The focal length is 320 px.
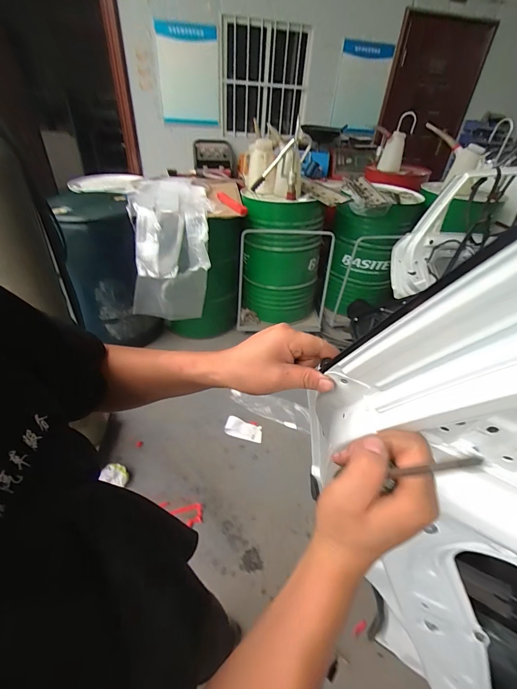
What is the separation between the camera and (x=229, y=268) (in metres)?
2.271

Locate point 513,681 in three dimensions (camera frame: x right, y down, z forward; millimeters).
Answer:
(436, 577, 540)

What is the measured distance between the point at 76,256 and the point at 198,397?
1.015 metres

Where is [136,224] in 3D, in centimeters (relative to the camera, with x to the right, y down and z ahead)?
(-66.0, -64.5, 170.4)

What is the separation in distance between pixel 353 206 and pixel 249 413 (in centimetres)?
144.8

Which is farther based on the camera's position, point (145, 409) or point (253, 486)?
point (145, 409)

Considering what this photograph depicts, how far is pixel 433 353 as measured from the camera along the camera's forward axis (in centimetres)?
21.6

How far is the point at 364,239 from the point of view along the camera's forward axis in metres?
2.080

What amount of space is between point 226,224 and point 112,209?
0.662 m

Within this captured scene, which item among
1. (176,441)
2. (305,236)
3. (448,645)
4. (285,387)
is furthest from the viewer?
(305,236)

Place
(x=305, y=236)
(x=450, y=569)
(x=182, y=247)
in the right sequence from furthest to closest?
(x=305, y=236), (x=182, y=247), (x=450, y=569)

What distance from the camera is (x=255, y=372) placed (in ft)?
1.025

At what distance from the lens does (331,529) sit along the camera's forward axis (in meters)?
0.226

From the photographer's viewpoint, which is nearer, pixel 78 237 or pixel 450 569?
pixel 450 569

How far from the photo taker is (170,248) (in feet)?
5.782

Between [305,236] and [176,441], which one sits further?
[305,236]

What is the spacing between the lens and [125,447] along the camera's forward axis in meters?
1.574

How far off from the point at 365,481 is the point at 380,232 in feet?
6.941

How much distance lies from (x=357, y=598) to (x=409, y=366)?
129.8 cm

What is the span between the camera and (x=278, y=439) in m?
1.679

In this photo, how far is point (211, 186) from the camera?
7.467 feet

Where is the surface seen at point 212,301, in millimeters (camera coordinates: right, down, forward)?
(-361, -332, 2456)

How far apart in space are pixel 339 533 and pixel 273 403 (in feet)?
5.341
